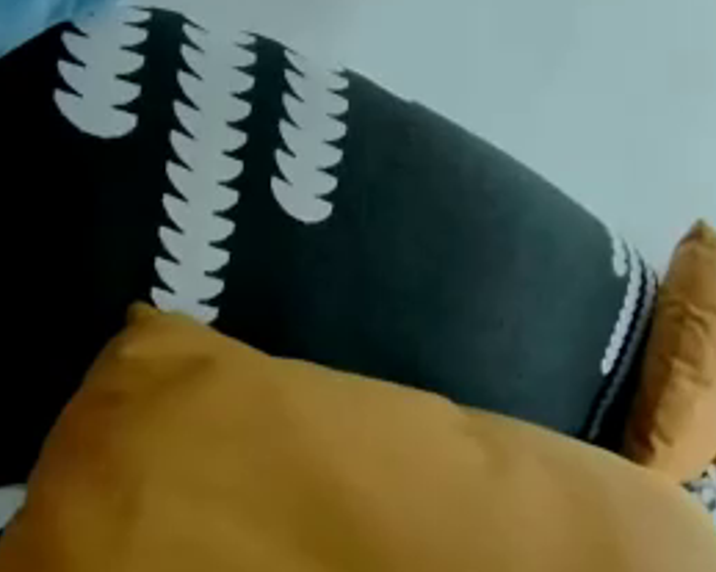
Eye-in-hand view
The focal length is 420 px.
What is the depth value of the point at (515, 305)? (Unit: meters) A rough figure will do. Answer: Roughly 0.43 meters.
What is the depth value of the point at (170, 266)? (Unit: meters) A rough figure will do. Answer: Roughly 0.23 meters.
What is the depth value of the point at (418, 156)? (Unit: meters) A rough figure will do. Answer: Roughly 0.33 meters.
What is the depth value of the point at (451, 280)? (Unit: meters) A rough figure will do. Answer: Roughly 0.37 meters.
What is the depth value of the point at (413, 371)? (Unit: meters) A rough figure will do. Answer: Roughly 0.36 meters.
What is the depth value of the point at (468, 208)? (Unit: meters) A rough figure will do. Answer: Roughly 0.37 meters.
